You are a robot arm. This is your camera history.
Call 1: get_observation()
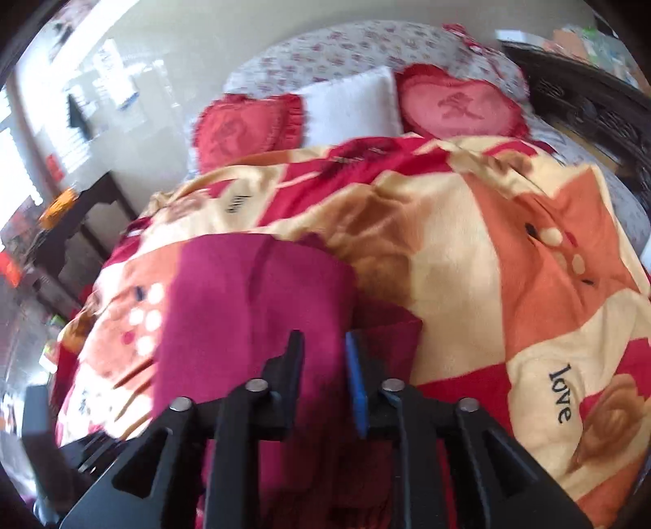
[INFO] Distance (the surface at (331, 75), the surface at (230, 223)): 64.5 centimetres
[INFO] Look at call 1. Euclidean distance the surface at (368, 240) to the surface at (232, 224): 20.8 centimetres
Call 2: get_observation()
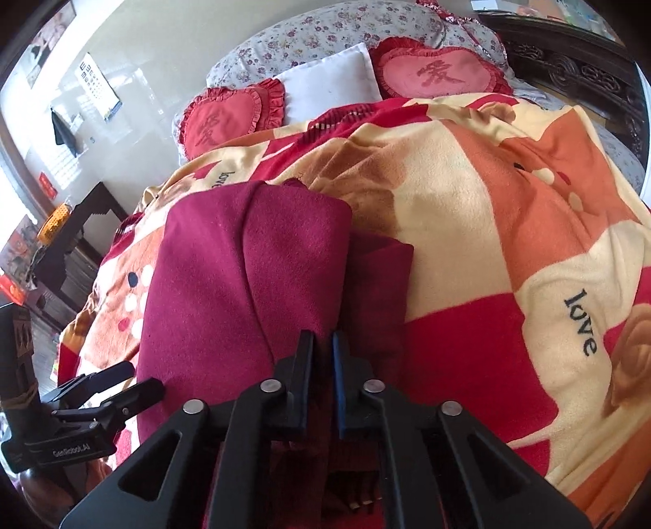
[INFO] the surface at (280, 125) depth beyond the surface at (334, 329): 45.7 centimetres
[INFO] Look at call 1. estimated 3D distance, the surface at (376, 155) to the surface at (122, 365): 50.9 centimetres
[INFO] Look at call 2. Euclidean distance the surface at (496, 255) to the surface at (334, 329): 14.4 centimetres
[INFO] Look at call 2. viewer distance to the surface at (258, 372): 12.1 centimetres
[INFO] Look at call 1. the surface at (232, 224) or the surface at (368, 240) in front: the surface at (368, 240)
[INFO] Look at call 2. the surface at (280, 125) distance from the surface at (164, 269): 56.2 centimetres
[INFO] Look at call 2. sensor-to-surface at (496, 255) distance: 16.5 centimetres
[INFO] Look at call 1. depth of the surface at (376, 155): 35.1 centimetres
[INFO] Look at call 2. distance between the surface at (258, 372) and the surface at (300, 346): 3.7 centimetres
